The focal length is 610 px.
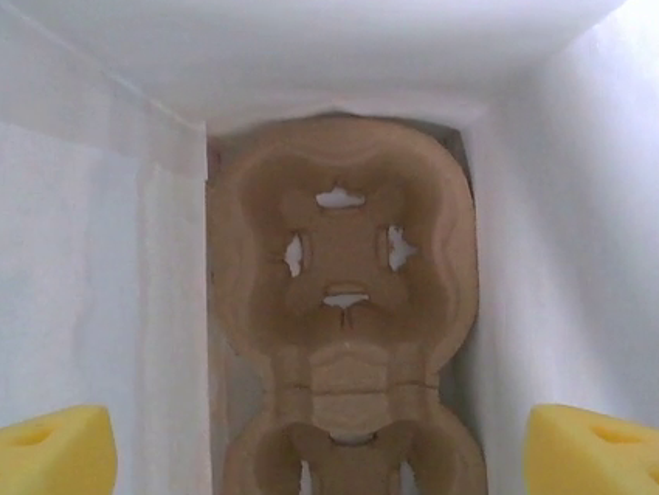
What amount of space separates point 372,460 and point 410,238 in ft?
0.340

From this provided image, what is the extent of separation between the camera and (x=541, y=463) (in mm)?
90

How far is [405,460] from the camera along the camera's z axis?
286 millimetres

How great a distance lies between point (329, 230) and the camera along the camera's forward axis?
11.27 inches

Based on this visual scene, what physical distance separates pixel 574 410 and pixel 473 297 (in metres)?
0.158

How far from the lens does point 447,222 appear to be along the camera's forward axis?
0.244 m

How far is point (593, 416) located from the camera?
86mm

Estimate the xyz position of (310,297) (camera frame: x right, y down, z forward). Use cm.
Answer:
(-0.9, 2.3, 28.7)

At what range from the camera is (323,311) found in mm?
282

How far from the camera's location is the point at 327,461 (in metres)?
0.286

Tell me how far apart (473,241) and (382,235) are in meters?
0.052

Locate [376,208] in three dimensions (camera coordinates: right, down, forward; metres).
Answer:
(0.022, -0.018, 0.285)

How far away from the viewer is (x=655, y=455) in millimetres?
75

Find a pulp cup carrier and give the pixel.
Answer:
(346,345)
